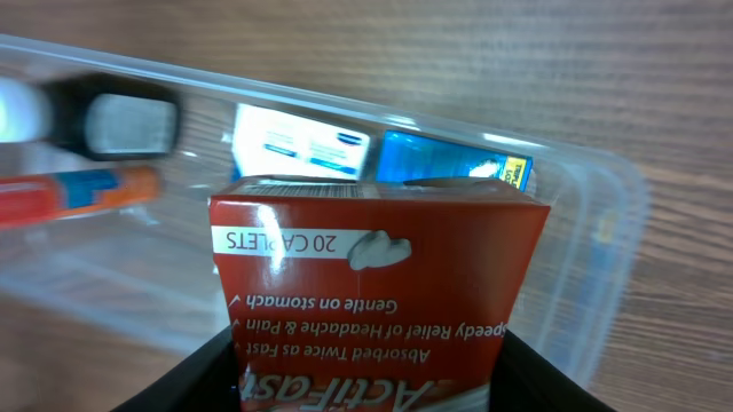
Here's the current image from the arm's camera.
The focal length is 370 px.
Input: How far is point (192, 213) from me, looking through this camera? [centimetres] Tell me briefly.
Output: 28.4 centimetres, roughly.
Input: distance camera point (125, 163)
[centimetres] Tell me briefly.
Output: Point (125, 163) sits about 26.6 centimetres away.
Input: I'd like the distance from the camera to point (332, 365). [centimetres] Tell me briefly.
Output: It's roughly 7.2 centimetres from the lens.
Input: What is the distance between the camera and point (158, 108)? [centimetres] Tell me briefly.
Output: About 24.8 centimetres.
Input: Find the depth of point (628, 345). [centimetres] Tell me briefly.
Output: That's 23.2 centimetres.
Input: What depth would a depth sensor at the camera report for point (18, 382)? [centimetres] Tell me briefly.
Output: Maybe 35.6 centimetres.
Input: What is the Euclidean distance between point (332, 365) and point (18, 382)? [centimetres] Tell me briefly.
Output: Somewhere around 45.5 centimetres.
